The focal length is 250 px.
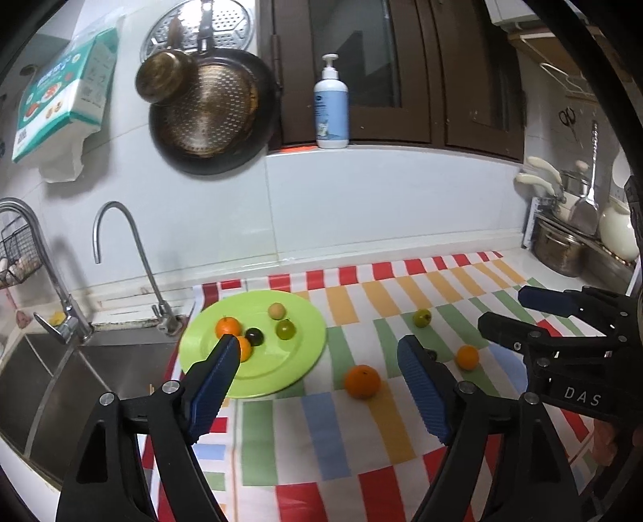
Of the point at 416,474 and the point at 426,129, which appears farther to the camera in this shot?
the point at 426,129

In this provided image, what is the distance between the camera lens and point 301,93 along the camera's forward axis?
1.264 feet

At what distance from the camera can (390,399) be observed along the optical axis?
0.825 ft

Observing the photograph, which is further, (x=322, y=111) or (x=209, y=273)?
(x=209, y=273)

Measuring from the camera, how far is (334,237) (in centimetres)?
47.6

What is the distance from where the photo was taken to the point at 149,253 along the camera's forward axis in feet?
1.363

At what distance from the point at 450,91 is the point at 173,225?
0.679 meters

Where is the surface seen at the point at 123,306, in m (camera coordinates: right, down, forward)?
(-0.448, 0.079, 0.434)

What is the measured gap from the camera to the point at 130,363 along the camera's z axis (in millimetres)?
321

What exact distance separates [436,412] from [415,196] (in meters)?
0.471

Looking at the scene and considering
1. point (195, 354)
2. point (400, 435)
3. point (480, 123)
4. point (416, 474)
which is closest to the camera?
point (416, 474)

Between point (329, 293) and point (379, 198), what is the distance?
20.6 cm

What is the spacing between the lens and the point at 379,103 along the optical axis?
1.401ft

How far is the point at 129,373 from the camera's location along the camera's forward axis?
0.304 meters

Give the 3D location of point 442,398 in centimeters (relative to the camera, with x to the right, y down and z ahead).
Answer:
(4.1, 4.2, 6.7)

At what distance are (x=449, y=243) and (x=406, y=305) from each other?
22.6cm

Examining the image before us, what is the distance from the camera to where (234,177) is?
38.6 cm

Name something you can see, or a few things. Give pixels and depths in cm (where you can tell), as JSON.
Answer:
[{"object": "soap bottle", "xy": [330, 105], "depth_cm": 35.5}, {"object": "striped cloth", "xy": [322, 434], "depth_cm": 22.1}, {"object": "green plate", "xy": [281, 361], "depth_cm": 30.9}, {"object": "sink", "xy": [48, 382]}, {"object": "yellow-green fruit", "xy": [422, 318], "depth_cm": 34.1}]
